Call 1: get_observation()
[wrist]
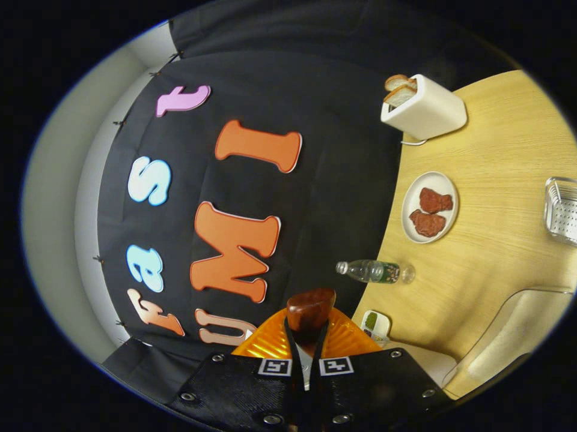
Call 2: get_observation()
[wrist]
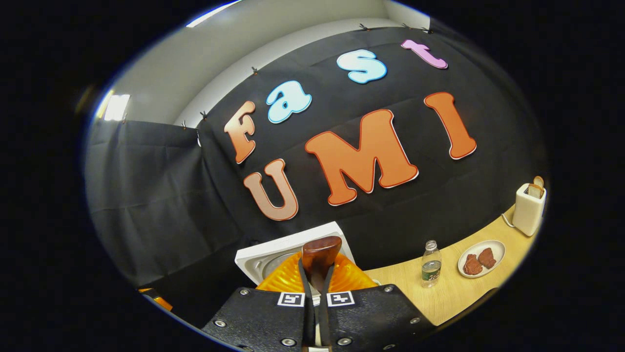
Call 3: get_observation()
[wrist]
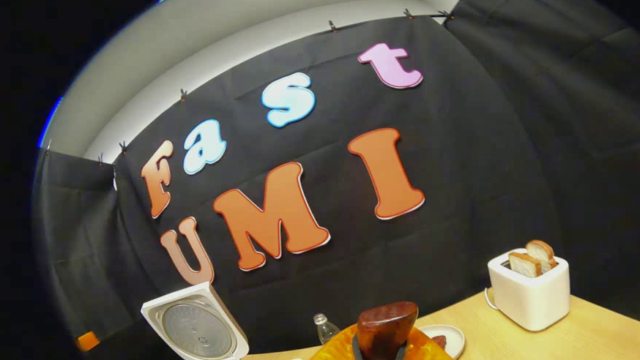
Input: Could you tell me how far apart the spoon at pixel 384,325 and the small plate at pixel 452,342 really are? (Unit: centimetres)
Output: roughly 50.4 cm
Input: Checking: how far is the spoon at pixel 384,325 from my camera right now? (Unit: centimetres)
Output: roughly 8.0 cm
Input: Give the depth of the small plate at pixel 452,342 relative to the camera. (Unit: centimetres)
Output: roughly 34.2 cm
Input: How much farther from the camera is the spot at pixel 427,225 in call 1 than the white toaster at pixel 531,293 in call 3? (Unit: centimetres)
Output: 15.1 cm
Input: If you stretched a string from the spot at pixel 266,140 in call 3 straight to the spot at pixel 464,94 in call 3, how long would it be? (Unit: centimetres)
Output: roughly 68.8 cm
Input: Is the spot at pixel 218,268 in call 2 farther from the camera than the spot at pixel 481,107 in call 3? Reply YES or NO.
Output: NO
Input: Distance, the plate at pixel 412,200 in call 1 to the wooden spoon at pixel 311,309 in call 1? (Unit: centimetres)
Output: roughly 51.7 cm
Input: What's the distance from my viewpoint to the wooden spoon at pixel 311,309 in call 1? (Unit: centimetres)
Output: roughly 9.4 cm
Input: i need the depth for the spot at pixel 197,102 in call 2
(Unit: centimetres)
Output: roughly 95.2 cm
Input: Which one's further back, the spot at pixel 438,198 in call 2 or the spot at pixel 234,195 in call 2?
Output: the spot at pixel 234,195 in call 2
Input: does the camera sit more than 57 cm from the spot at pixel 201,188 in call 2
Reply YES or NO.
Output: YES
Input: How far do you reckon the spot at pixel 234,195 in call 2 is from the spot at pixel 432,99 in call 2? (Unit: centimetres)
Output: roughly 109.2 cm
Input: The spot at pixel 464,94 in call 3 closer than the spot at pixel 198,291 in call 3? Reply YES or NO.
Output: NO
